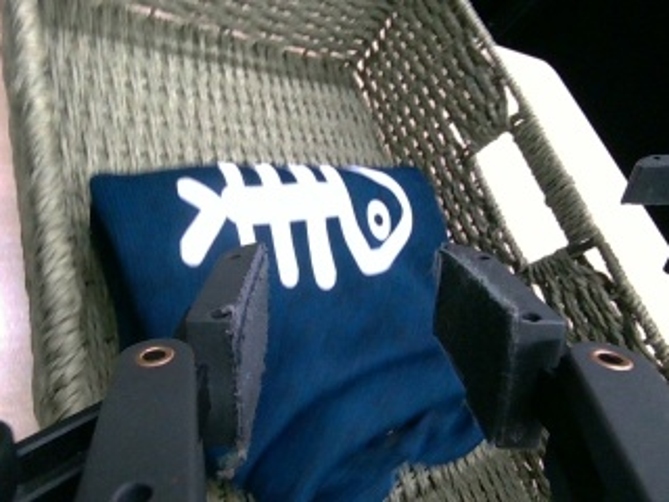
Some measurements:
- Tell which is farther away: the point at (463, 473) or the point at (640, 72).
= point at (640, 72)
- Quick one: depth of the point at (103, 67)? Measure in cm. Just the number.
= 26.4
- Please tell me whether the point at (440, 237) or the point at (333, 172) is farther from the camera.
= point at (440, 237)
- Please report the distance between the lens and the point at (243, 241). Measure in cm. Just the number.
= 20.5
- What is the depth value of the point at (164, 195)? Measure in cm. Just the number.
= 18.7
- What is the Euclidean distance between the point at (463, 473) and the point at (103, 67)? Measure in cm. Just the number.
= 32.5
